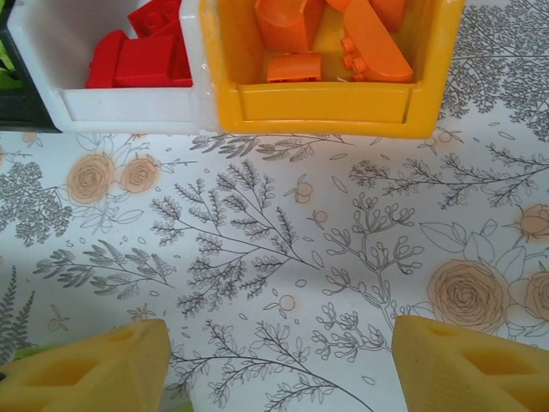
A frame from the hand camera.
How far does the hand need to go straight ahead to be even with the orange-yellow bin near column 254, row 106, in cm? 12.3 cm
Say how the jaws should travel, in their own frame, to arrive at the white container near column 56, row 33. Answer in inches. left: 5.3 in; up: 3.2 in; forward: 6.3 in
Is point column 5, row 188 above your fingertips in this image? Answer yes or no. yes
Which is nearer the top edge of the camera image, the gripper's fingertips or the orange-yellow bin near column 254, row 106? the orange-yellow bin near column 254, row 106
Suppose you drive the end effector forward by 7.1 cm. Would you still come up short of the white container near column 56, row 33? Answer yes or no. yes
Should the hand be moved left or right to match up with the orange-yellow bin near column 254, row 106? left
